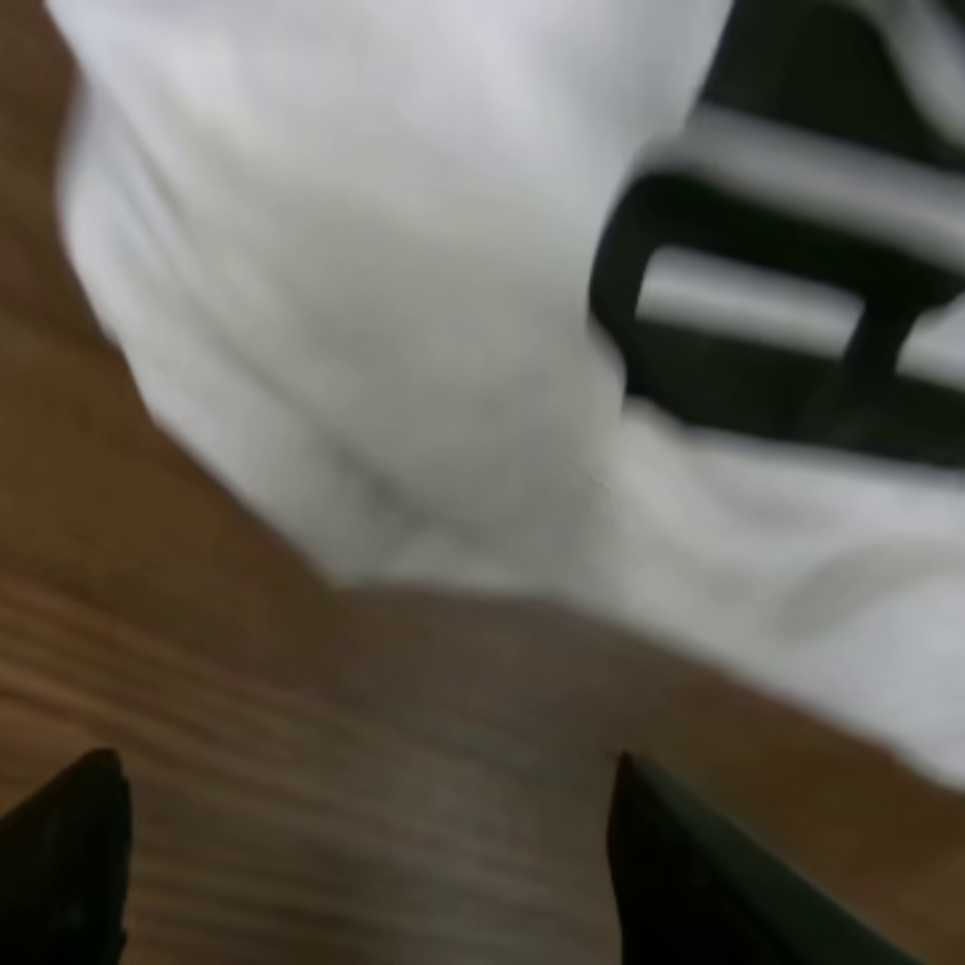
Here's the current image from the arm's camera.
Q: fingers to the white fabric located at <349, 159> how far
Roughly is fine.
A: ~9cm
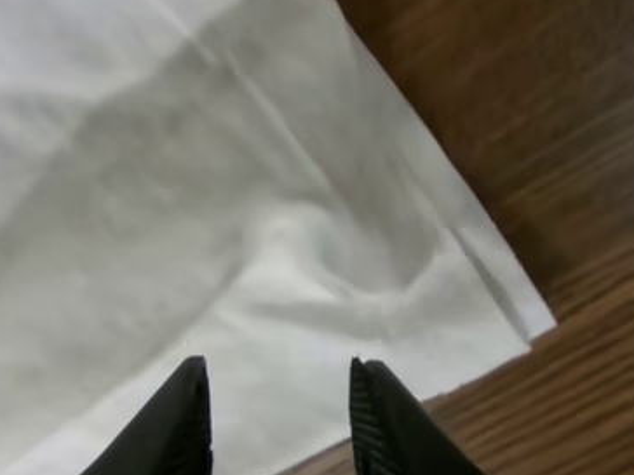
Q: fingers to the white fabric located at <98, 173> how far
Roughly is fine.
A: ~8cm
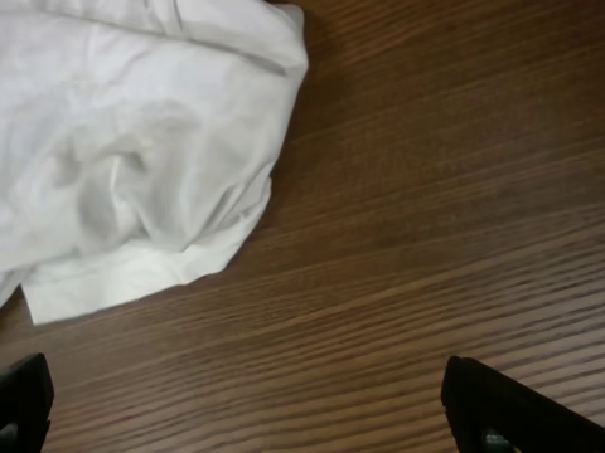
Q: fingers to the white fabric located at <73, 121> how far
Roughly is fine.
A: ~19cm
